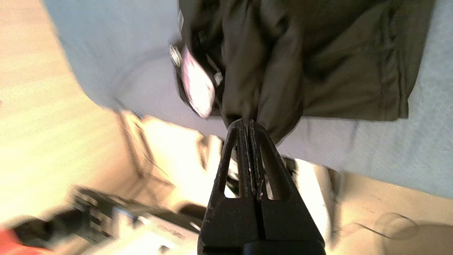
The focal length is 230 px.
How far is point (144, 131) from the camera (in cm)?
159.1
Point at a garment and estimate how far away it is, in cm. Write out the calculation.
Position in the image: (318, 58)
Edges: (206, 71), (417, 71)
Apparent size = 417 − 206 = 211 px
Actual size ≈ 24.0 cm
Depth = focal length × actual size / apparent size = 230 × 24.0 / 211 = 26.2 cm
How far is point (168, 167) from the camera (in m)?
1.604
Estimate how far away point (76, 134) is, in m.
1.392
